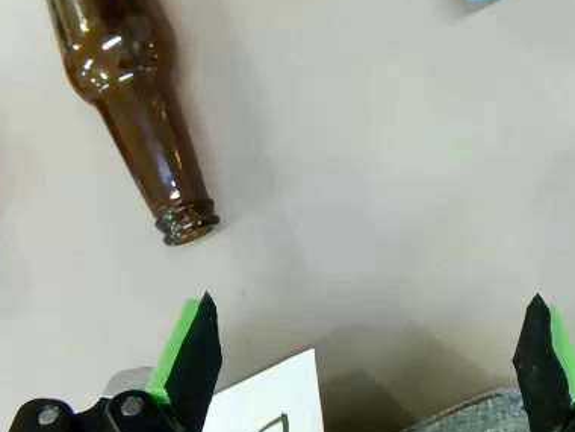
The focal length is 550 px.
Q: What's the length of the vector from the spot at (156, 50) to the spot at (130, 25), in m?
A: 0.016 m
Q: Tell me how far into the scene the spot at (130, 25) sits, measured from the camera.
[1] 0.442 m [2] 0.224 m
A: [2]
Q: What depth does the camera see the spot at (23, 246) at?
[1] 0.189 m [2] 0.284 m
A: [2]
